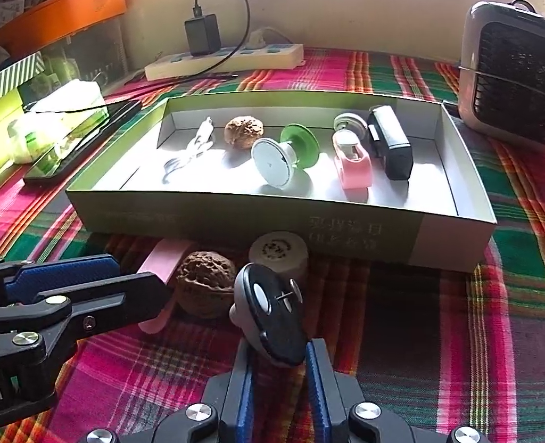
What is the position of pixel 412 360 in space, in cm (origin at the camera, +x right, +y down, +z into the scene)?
(5.9, 5.7, 12.0)

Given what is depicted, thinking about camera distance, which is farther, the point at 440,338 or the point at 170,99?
the point at 170,99

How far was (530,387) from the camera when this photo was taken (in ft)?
0.32

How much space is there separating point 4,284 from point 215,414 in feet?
0.37

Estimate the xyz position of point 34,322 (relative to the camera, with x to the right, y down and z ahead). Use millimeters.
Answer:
(-67, 25, 70)

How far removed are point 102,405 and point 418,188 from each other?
220 millimetres

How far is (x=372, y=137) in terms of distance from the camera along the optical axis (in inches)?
8.59

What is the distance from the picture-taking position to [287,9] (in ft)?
1.63

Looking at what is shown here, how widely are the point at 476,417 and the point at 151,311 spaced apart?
140mm

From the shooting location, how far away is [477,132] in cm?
26.6

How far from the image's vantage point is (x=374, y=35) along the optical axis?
1.598ft

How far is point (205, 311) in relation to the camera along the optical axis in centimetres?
13.8

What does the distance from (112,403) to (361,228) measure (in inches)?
5.47

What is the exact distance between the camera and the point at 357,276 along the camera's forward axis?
0.16 meters

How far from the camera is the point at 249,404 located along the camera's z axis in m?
0.08

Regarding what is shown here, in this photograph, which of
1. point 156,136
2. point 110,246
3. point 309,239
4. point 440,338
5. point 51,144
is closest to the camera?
point 440,338

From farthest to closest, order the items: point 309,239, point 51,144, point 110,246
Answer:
point 51,144, point 110,246, point 309,239

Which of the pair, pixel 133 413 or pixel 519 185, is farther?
pixel 519 185

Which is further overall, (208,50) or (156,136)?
(208,50)

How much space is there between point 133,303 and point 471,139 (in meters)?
0.29

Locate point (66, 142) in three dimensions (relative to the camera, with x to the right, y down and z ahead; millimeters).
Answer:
(-261, -109, 352)

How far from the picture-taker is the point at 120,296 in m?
0.11

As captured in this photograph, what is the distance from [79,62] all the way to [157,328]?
56.2cm
